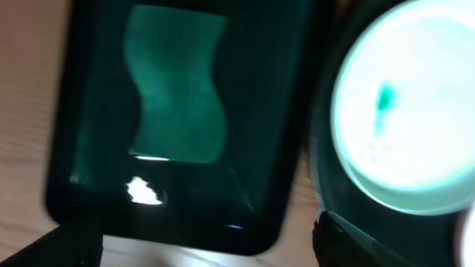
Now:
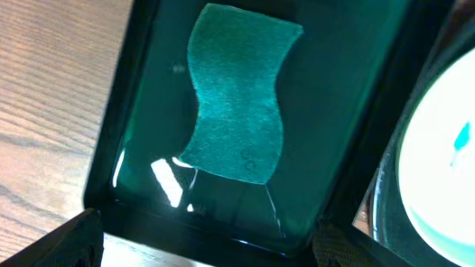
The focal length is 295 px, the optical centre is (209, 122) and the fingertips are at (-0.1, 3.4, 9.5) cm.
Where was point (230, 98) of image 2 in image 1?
[170, 88]
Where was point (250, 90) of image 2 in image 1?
[187, 80]
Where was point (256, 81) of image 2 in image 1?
[191, 71]
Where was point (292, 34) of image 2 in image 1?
[217, 25]
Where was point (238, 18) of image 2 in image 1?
[166, 16]
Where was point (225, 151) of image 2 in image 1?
[172, 137]
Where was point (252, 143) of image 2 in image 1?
[196, 127]
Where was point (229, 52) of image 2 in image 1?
[163, 48]
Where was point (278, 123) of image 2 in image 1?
[218, 106]
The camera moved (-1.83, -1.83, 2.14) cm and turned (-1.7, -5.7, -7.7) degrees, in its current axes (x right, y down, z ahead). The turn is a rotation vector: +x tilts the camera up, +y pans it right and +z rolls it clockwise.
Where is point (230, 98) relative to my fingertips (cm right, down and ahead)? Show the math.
Same point in image 1: (170, 88)
Lens distortion: small
With the camera's turn undone = (170, 88) rotated by (1.7, 5.7, 7.7) degrees = (205, 76)
Shift in x = 205 - 230 = -25 px
Pixels from centre = 205 - 209 = -4 px
Depth = (focal length * move right - pixels from centre * move ahead) / shift = (295 * (-1.83) - (-4) * 2.14) / (-25) = (-539.85 - (-8.56)) / (-25) = -531.29 / (-25) = 21.3 cm
Right of the camera = (x - centre x) * depth / focal length = (230 - 209) * 21.3 / 295 = 1.5 cm
Down from the camera = (y - centre y) * depth / focal length = (98 - 122) * 21.3 / 295 = -1.7 cm
From the fingertips = (right, down, depth) - fingertips = (1.5, -1.7, 21.3) - (-0.1, 3.4, 9.5) = (1.6, -5.1, 11.8) cm
Would the fingertips close on that exact spot? no
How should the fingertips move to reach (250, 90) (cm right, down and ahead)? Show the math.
Same point in image 1: (187, 80)
Lens distortion: small
With the camera's turn undone = (187, 80) rotated by (1.7, 5.7, 7.7) degrees = (223, 71)
Shift in x = 223 - 250 = -27 px
Pixels from centre = 223 - 209 = 14 px
Depth = (focal length * move right - pixels from centre * move ahead) / shift = (295 * (-1.83) - 14 * 2.14) / (-27) = (-539.85 - 29.96) / (-27) = -569.81 / (-27) = 21.1 cm
Right of the camera = (x - centre x) * depth / focal length = (250 - 209) * 21.1 / 295 = 2.9 cm
Down from the camera = (y - centre y) * depth / focal length = (90 - 122) * 21.1 / 295 = -2.3 cm
From the fingertips = (right, down, depth) - fingertips = (2.9, -2.3, 21.1) - (-0.1, 3.4, 9.5) = (3.0, -5.7, 11.6) cm
Would the fingertips close on that exact spot? no
